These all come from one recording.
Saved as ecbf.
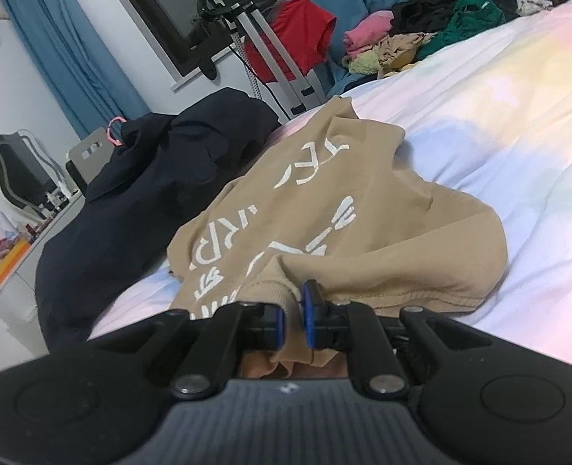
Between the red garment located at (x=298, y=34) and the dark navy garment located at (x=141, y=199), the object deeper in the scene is the red garment.
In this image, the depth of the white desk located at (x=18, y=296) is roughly 36 inches.
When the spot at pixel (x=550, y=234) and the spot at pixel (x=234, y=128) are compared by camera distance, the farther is the spot at pixel (x=234, y=128).
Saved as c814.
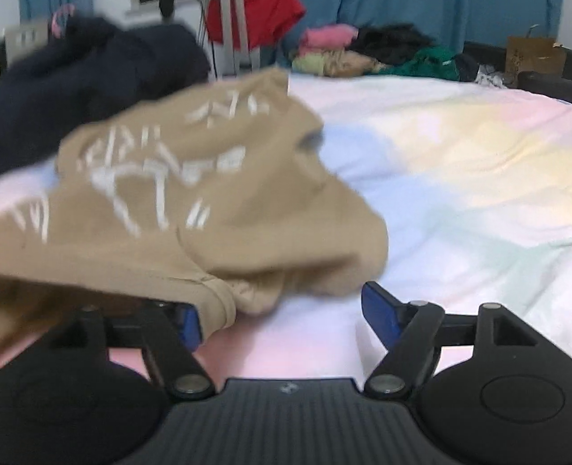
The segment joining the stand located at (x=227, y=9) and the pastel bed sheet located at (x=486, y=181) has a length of 42 inches.
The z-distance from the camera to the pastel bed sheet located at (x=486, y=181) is 13 inches.
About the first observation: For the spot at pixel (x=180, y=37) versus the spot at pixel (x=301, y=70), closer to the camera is the spot at pixel (x=301, y=70).
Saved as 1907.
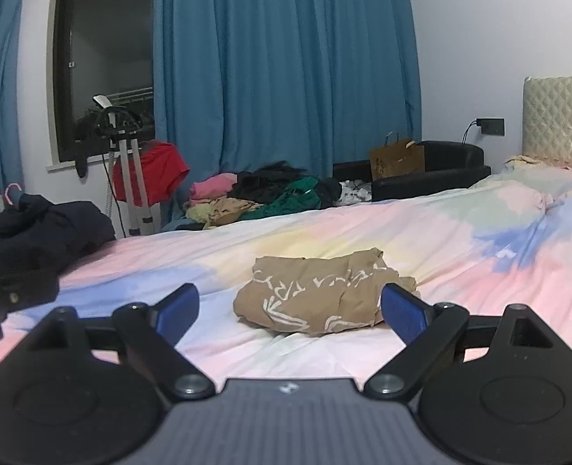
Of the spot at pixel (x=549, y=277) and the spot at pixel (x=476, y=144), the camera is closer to the spot at pixel (x=549, y=277).
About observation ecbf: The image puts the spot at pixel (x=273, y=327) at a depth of 4 inches.
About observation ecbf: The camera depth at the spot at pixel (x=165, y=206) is 19 inches.
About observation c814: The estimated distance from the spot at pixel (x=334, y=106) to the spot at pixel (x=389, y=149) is 6 inches.
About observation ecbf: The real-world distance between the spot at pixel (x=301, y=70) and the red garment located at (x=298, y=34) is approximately 6 inches.
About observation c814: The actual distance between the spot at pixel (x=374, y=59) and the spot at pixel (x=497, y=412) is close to 53 inches.
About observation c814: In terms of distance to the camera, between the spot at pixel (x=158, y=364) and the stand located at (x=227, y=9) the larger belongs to the stand located at (x=227, y=9).
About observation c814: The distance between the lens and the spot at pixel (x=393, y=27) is 50 inches.
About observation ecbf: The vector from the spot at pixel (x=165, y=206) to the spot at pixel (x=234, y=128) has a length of 6 inches.
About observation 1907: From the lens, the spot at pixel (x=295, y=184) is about 63 inches away.
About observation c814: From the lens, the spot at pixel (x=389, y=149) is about 14 inches away.
